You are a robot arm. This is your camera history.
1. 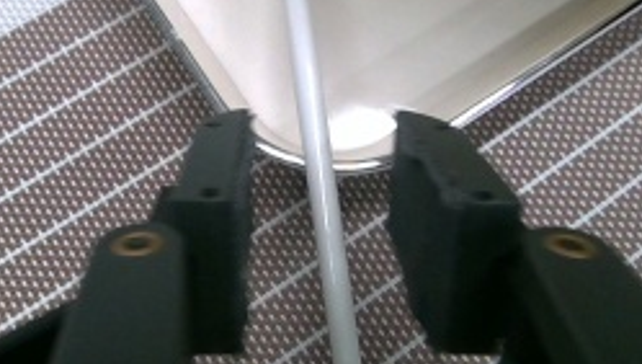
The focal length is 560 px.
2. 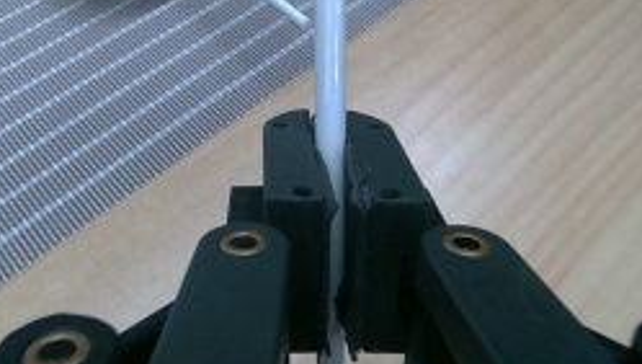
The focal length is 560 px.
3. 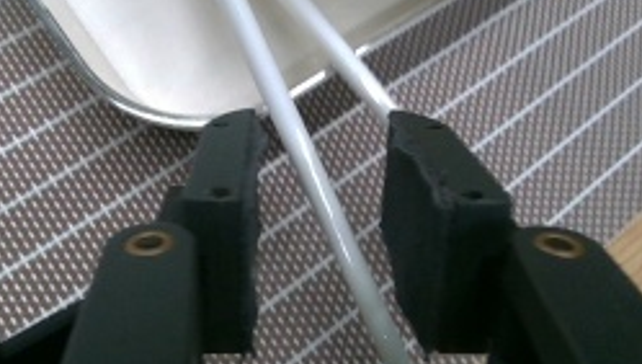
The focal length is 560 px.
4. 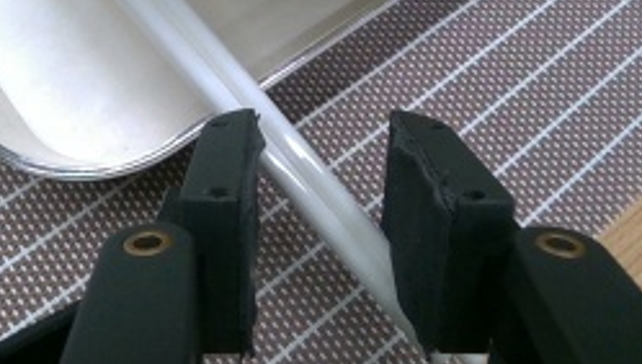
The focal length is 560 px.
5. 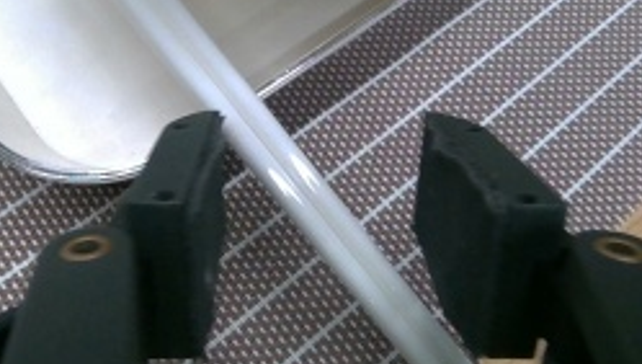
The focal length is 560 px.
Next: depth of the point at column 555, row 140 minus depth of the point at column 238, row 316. roughly 23 mm
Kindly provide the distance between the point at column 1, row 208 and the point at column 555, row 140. roughly 131 mm
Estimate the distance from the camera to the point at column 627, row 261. roughly 72 mm
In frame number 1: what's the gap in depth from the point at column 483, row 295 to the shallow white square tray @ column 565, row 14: roughly 57 mm
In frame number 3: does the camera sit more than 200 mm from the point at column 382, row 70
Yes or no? no
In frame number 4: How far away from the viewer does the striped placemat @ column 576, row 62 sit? roughly 149 mm
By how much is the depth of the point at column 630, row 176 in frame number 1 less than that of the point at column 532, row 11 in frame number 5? 20 mm
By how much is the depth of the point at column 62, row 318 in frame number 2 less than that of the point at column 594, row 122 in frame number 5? 79 mm
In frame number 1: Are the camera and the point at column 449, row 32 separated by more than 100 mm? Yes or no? yes
